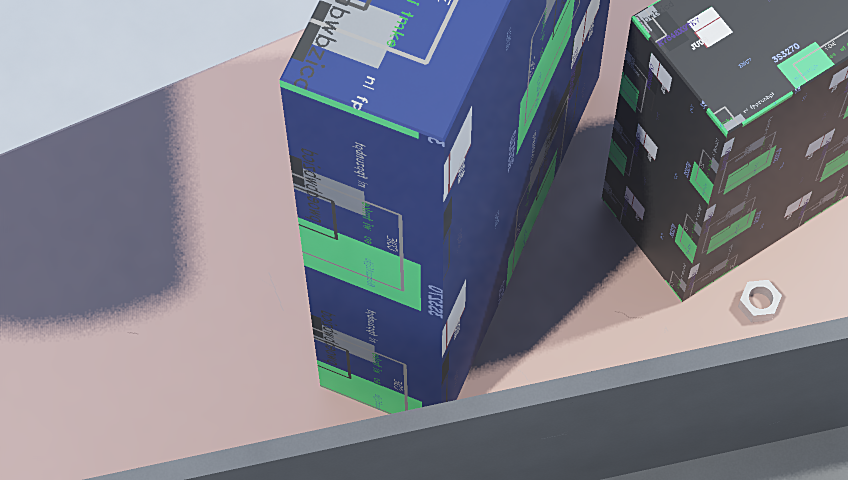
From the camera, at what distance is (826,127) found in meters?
0.92

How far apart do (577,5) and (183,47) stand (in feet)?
4.07

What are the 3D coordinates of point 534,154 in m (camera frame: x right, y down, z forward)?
(0.045, -0.035, 0.928)

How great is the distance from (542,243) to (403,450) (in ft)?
0.57

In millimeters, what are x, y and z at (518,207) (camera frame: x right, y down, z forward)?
(39, -14, 942)

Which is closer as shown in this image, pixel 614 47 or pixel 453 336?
pixel 453 336

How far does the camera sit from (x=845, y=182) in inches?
39.35

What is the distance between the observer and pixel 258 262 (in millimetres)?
1009

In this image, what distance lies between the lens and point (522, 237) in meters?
0.99

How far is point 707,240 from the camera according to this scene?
0.94m

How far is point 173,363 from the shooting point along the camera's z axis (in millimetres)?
990

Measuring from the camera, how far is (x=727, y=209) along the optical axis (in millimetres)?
925

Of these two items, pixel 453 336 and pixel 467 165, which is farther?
pixel 453 336

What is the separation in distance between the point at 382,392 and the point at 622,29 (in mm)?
220

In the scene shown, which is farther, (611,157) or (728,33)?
(611,157)

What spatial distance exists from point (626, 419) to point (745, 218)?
11.2cm

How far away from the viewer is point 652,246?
3.259 feet
